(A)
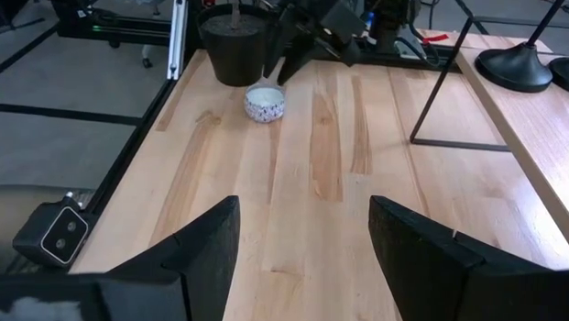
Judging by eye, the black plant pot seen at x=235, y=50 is 18 inches from the camera.
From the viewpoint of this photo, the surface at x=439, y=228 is 3 inches away.
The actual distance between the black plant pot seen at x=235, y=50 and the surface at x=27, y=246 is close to 13 inches.
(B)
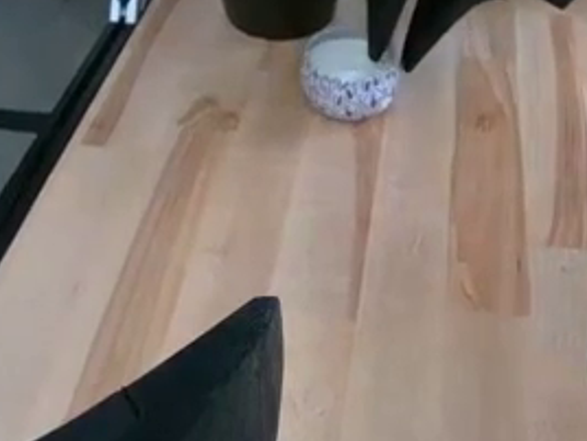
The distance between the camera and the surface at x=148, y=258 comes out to 15 inches.
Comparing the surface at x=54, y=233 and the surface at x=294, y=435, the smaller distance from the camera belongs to the surface at x=294, y=435.
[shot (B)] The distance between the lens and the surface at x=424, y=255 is 15 inches.
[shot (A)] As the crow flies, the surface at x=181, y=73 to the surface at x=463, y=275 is 21 inches.
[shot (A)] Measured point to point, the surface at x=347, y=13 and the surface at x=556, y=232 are 14 inches apart.
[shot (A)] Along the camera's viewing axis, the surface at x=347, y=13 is 13 inches out.
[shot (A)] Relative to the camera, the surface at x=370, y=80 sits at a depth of 21 inches.
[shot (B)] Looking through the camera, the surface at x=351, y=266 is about 15 inches away.
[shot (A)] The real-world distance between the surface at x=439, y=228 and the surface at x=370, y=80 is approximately 20 inches.
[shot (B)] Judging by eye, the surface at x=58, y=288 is 15 inches from the camera.
